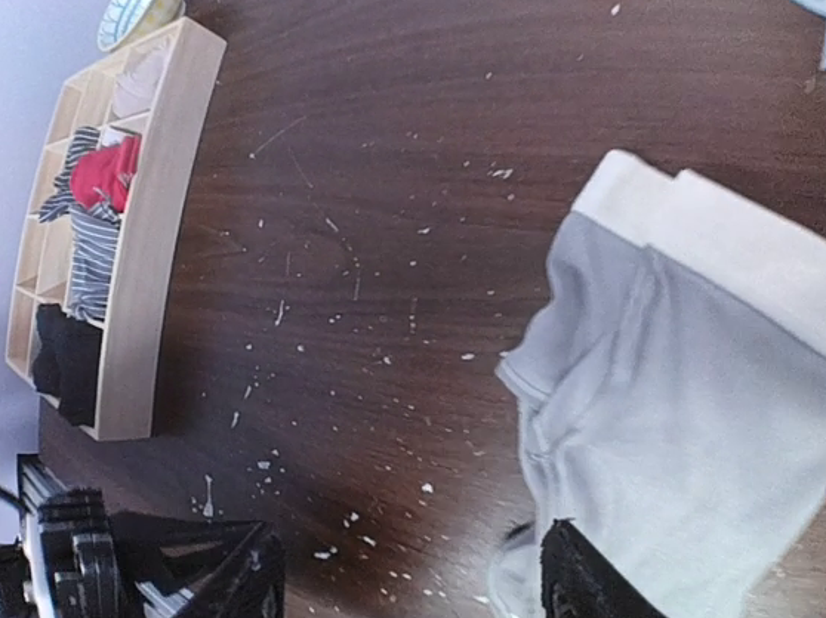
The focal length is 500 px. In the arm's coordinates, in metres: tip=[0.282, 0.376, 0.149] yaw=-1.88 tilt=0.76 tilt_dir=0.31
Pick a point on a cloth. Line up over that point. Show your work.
Cloth: pixel (70, 343)
Where the gripper would land: (550, 459)
Offset right in the picture ≈ -0.348 m
Offset up in the picture ≈ 0.056 m
Picture right, in the arm's axes = (cos(yaw), sin(yaw)) = (cos(-1.88), sin(-1.88)) = (-0.304, -0.953)
Picture up, in the arm's axes = (-sin(yaw), cos(yaw)) = (0.953, -0.304)
Move = offset right × picture right + offset up × picture up = -0.348 × (-0.304, -0.953) + 0.056 × (0.953, -0.304) = (0.159, 0.315) m
Goal = tip + move = (0.282, 0.376) + (0.159, 0.315) = (0.441, 0.691) m
Distance to move = √(0.159² + 0.315²) = 0.353 m
Already lined up (within 0.02 m)? 0.353 ≥ 0.02, so no
